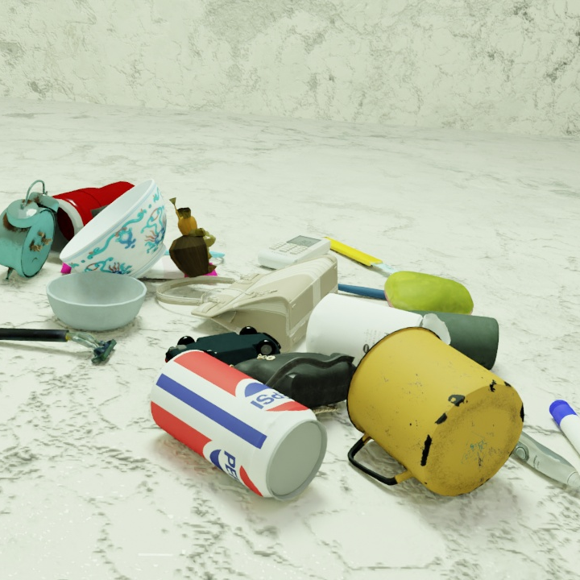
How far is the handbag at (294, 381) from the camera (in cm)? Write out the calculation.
Opposite edges: (234, 366), (354, 372)
Physical span across the line of sight ≈ 10.4 cm
Apparent span = √((354 − 234)² + (372 − 366)²) = 120 px
Focal length ≈ 740 px
Depth = focal length × physical span / apparent span = 740 × 10.4 / 120 = 64.1 cm
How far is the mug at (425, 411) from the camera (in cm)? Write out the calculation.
Opposite edges: (347, 411), (524, 411)
Physical span across the line of sight ≈ 13.5 cm
Apparent span = 524 − 347 = 177 px
Depth = focal length × physical span / apparent span = 740 × 13.5 / 177 = 56.4 cm
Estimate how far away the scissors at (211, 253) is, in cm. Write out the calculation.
Opposite edges: (164, 252), (225, 254)
Physical span across the line of sight ≈ 8.1 cm
Apparent span = √((225 − 164)² + (254 − 252)²) = 61 px
Depth = focal length × physical span / apparent span = 740 × 8.1 / 61 = 98.3 cm
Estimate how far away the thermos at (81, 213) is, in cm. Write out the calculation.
Opposite edges: (52, 251), (129, 182)
Physical span across the line of sight ≈ 14.6 cm
Apparent span = √((129 − 52)² + (251 − 182)²) = 103 px
Depth = focal length × physical span / apparent span = 740 × 14.6 / 103 = 104.9 cm
